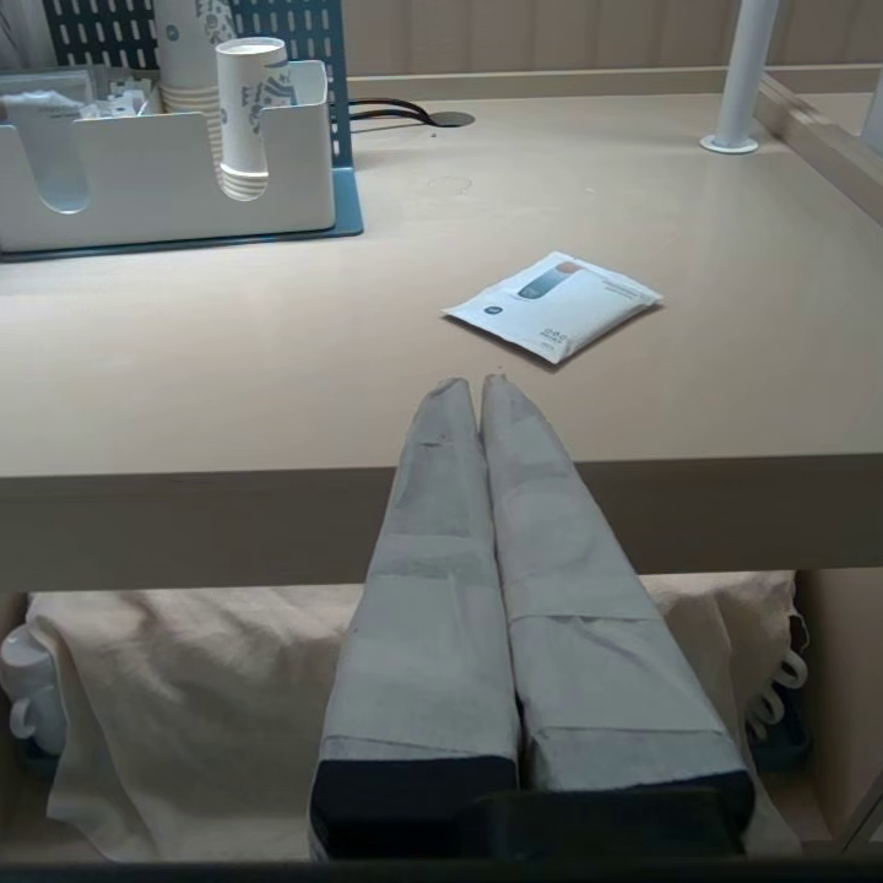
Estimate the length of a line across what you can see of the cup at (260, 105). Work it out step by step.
Real size ≈ 5.7 cm
Opposite edges: (220, 108), (295, 103)
Size in the image = √((295 - 220)² + (108 - 103)²) = 75 px
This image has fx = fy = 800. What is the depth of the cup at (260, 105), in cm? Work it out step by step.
Distance from the camera = focal length · real size / size in the image = 800 · 5.7 / 75 = 60.8 cm
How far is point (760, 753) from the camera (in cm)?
79.6
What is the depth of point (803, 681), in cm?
76.1
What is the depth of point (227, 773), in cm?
78.2
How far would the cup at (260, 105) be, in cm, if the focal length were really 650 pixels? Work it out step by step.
Distance from the camera = focal length · real size / size in the image = 650 · 5.7 / 75 = 49.4 cm
